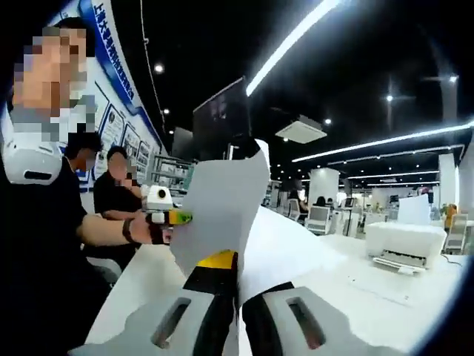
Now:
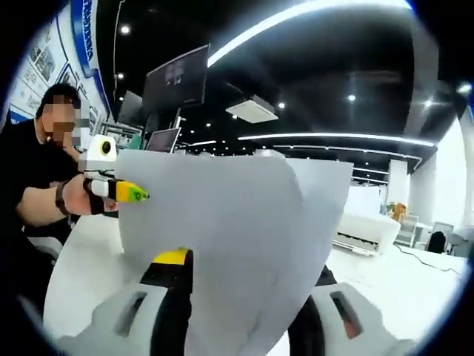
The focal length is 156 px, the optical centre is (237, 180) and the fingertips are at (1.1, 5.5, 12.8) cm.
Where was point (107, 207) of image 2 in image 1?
[165, 237]
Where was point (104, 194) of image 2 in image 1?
[161, 222]
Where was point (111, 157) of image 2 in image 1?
[167, 200]
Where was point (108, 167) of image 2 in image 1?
[165, 207]
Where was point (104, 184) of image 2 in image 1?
[160, 214]
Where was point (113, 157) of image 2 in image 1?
[169, 200]
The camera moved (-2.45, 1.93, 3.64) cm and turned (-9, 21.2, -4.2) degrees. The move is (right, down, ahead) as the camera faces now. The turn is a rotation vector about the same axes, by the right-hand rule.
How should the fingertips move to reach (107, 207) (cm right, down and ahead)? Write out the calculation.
In image 1: (165, 237)
Lens distortion: too large to triangulate
Estimated depth ≈ 21.3 cm
Right of the camera ≈ -24.4 cm
Down from the camera ≈ 5.1 cm
From the fingertips = (right, down, depth) - fingertips = (-24.4, 5.1, 21.3) - (1.1, 5.5, 12.8) = (-25.5, -0.4, 8.5) cm
Would closing now pinch that exact spot? no
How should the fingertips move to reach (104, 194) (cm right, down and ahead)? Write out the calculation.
In image 1: (161, 222)
Lens distortion: too large to triangulate
Estimated depth ≈ 16.7 cm
Right of the camera ≈ -19.5 cm
Down from the camera ≈ 2.1 cm
From the fingertips = (right, down, depth) - fingertips = (-19.5, 2.1, 16.7) - (1.1, 5.5, 12.8) = (-20.6, -3.4, 3.9) cm
Would closing now pinch that exact spot? no
